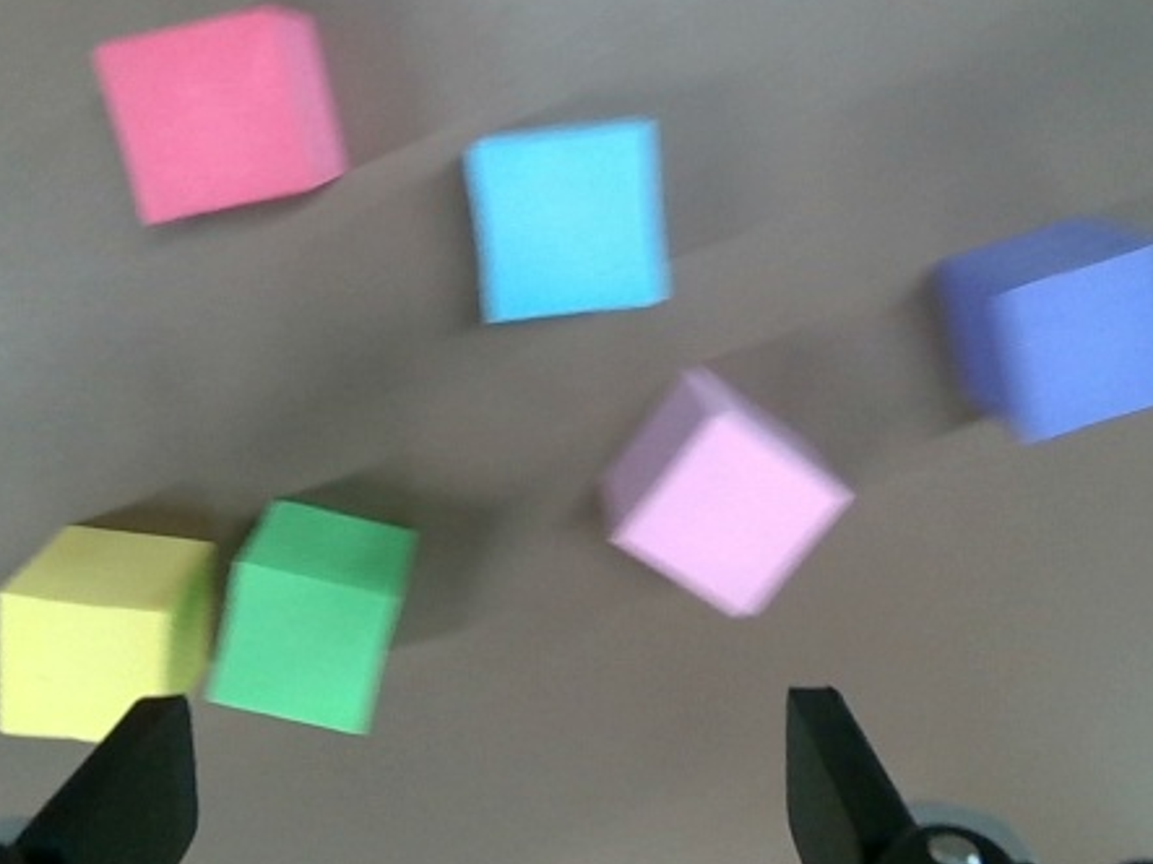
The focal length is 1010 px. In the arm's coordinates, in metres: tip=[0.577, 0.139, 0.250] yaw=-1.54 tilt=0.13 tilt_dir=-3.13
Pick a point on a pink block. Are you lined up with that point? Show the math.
Pink block: pixel (724, 493)
Going straight down, the gripper lands at: (526, 335)
Error right in the picture ≈ 0.073 m
Error up in the picture ≈ -0.045 m
Picture right, in the arm's axes = (cos(yaw), sin(yaw)) = (cos(-1.54), sin(-1.54)) = (0.031, -1.000)
Picture up, in the arm's axes = (-sin(yaw), cos(yaw)) = (1.000, 0.031)
Move = error right × picture right + error up × picture up = 0.073 × (0.031, -1.000) + (-0.045) × (1.000, 0.031) = (-0.043, -0.074) m
Target = tip + move = (0.577, 0.139) + (-0.043, -0.074) = (0.534, 0.065) m
Distance to move = √((-0.043)² + (-0.074)²) = 0.086 m
Lined up (within 0.02 m)? 0.086 ≥ 0.02, so no
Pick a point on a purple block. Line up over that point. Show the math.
Purple block: pixel (1068, 329)
Going straight down, the gripper lands at: (526, 335)
Error right in the picture ≈ 0.195 m
Error up in the picture ≈ 0.013 m
Picture right, in the arm's axes = (cos(yaw), sin(yaw)) = (cos(-1.54), sin(-1.54)) = (0.031, -1.000)
Picture up, in the arm's axes = (-sin(yaw), cos(yaw)) = (1.000, 0.031)
Move = error right × picture right + error up × picture up = 0.195 × (0.031, -1.000) + 0.013 × (1.000, 0.031) = (0.019, -0.195) m
Target = tip + move = (0.577, 0.139) + (0.019, -0.195) = (0.596, -0.056) m
Distance to move = √(0.019² + (-0.195)²) = 0.196 m
Lined up to begin with (within 0.02 m)? 0.196 ≥ 0.02, so no
